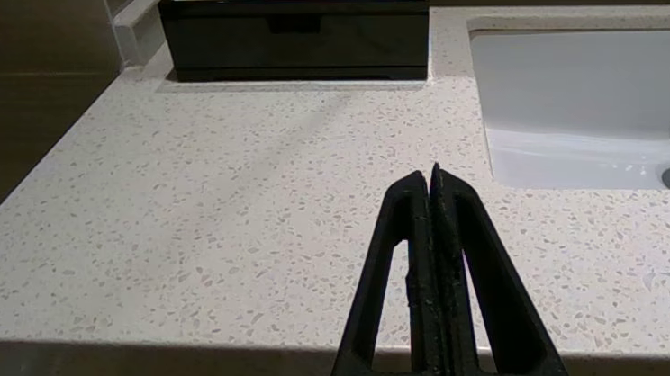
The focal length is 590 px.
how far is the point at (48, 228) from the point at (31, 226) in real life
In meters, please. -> 0.011
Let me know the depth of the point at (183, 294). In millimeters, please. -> 318
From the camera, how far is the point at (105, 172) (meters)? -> 0.416
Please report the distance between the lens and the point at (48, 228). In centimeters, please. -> 37.4
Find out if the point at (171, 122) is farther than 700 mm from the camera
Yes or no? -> no
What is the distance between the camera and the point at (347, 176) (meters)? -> 0.392
